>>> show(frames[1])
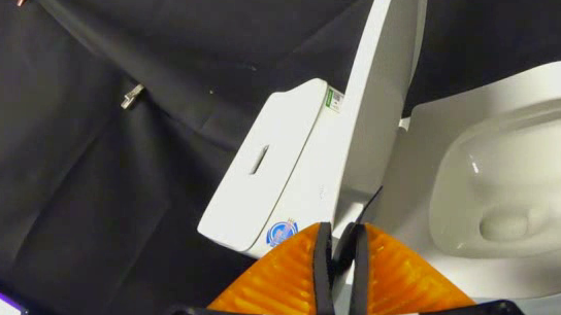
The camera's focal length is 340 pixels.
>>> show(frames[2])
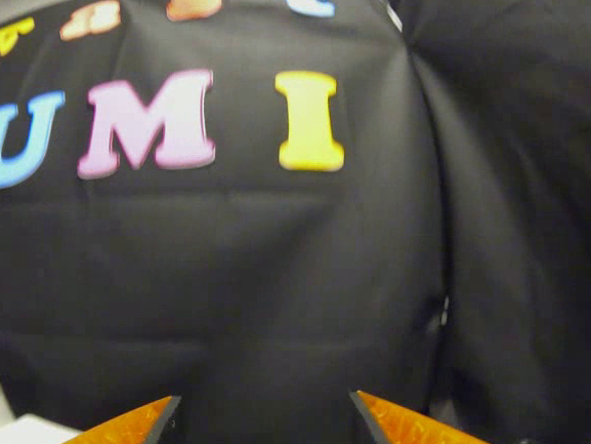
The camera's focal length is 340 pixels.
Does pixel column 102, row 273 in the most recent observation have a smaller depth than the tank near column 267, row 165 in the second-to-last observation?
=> No
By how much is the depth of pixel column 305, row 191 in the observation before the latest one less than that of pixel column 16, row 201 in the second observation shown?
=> 6.8 inches
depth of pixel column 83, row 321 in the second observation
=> 24.4 inches
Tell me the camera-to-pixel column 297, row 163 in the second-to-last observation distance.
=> 19.1 inches
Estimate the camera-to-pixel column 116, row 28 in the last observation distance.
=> 31.9 inches
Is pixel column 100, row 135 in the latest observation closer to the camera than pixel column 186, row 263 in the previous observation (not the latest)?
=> Yes
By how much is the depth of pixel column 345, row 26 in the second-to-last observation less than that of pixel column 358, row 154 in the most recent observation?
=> 6.4 inches
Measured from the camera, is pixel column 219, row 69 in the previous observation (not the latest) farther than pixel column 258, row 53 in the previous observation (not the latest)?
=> Yes
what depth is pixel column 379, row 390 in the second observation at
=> 28.1 inches
